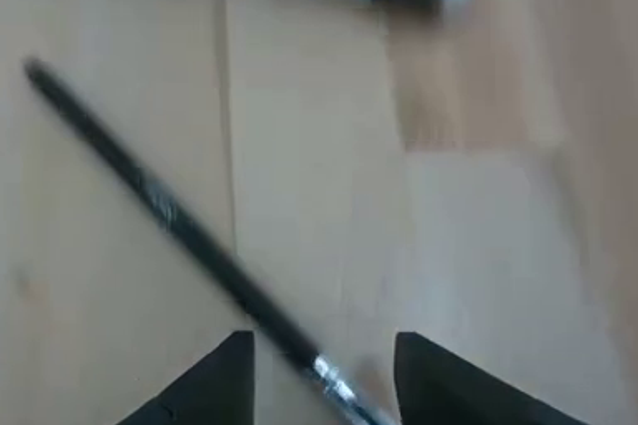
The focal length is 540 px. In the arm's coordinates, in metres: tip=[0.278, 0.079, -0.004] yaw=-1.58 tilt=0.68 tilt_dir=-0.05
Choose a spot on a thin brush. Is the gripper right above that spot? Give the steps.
Thin brush: pixel (176, 228)
Spot straight below the gripper: (320, 355)
Error right in the picture ≈ -0.033 m
Error up in the picture ≈ 0.029 m
Picture right, in the arm's axes = (cos(yaw), sin(yaw)) = (cos(-1.58), sin(-1.58)) = (-0.009, -1.000)
Picture up, in the arm's axes = (-sin(yaw), cos(yaw)) = (1.000, -0.009)
Move = error right × picture right + error up × picture up = -0.033 × (-0.009, -1.000) + 0.029 × (1.000, -0.009) = (0.029, 0.033) m
New position = tip + move = (0.278, 0.079) + (0.029, 0.033) = (0.307, 0.112) m
Distance to move = √(0.029² + 0.033²) = 0.044 m
Lined up (within 0.02 m)? 0.044 ≥ 0.02, so no
